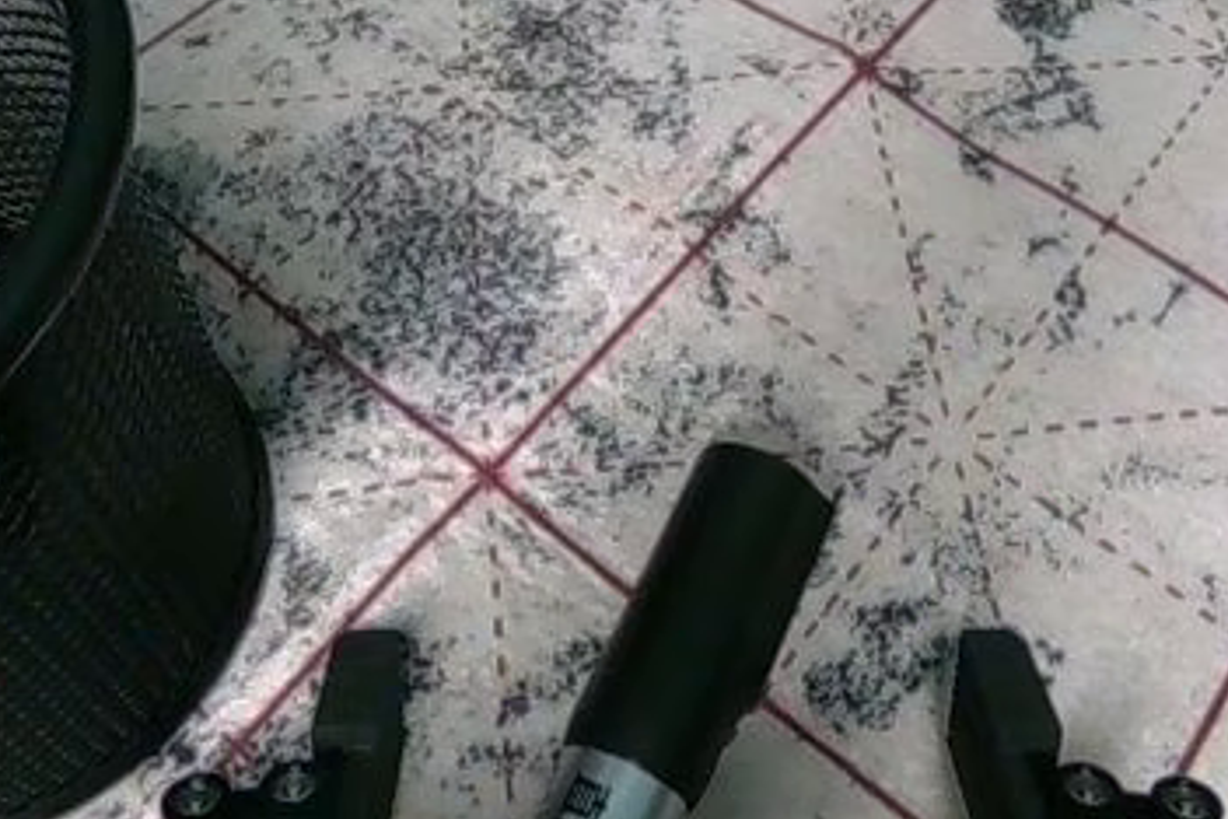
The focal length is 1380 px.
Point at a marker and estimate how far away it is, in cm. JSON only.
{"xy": [697, 642], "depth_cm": 17.5}
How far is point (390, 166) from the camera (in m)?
0.231
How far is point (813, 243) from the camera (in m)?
0.226
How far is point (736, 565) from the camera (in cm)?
18.1
